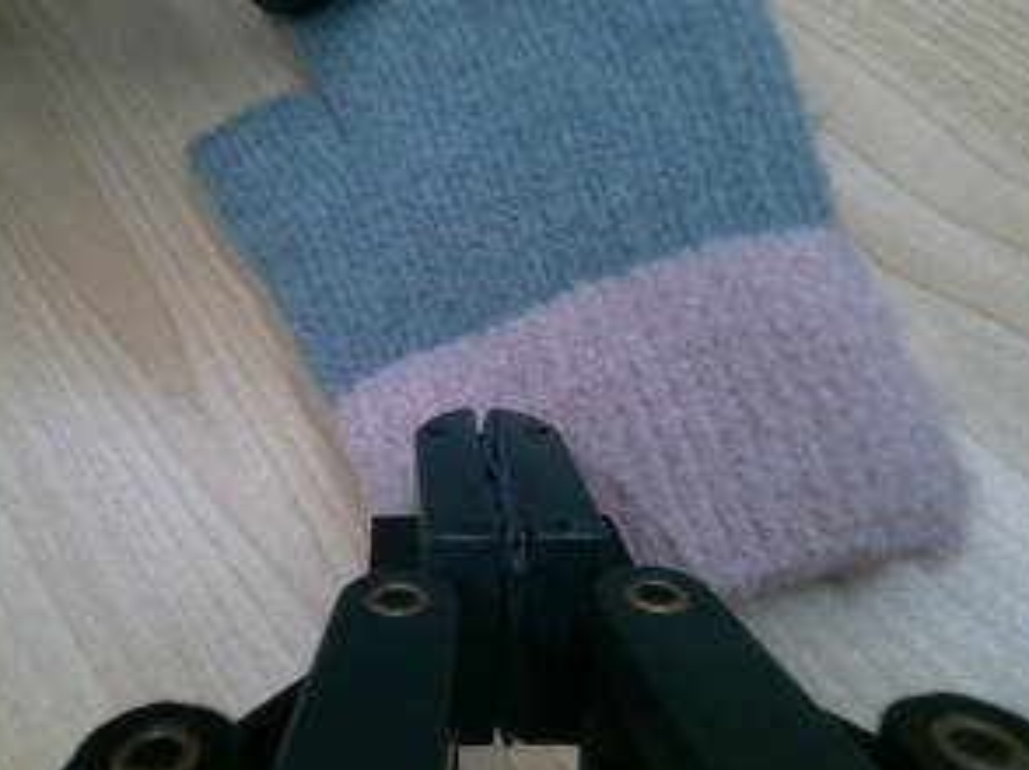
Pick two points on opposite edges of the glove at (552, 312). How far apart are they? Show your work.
Real size ≈ 9.0 cm
Edges: (336, 406), (827, 193)
Apparent size = √((827 - 336)² + (406 - 193)²) = 535 px
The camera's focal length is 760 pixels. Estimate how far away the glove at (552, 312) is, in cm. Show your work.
Depth = focal length × real size / apparent size = 760 × 9.0 / 535 = 12.8 cm
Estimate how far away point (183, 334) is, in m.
0.14
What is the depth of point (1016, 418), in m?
0.12
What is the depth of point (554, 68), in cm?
13.9
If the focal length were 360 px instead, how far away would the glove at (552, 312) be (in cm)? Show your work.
Depth = focal length × real size / apparent size = 360 × 9.0 / 535 = 6.1 cm
